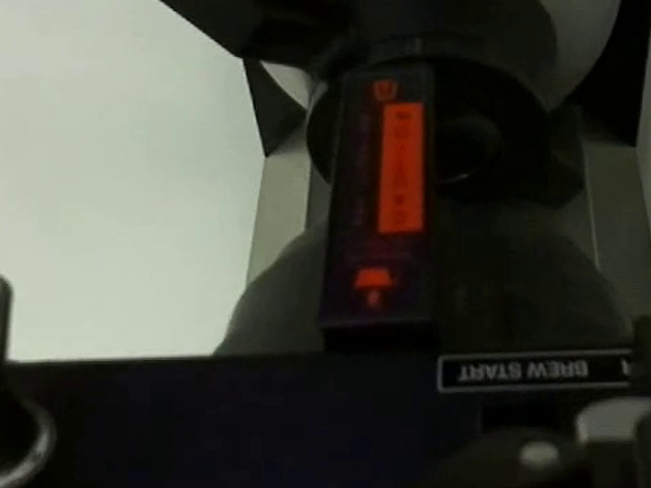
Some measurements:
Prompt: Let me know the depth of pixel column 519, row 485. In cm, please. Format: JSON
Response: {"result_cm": 11.1}

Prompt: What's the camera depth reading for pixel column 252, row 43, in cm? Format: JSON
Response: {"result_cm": 36.4}

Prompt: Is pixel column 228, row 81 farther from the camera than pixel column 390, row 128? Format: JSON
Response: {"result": true}

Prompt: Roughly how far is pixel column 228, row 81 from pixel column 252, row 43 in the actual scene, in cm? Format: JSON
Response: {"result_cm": 25.2}

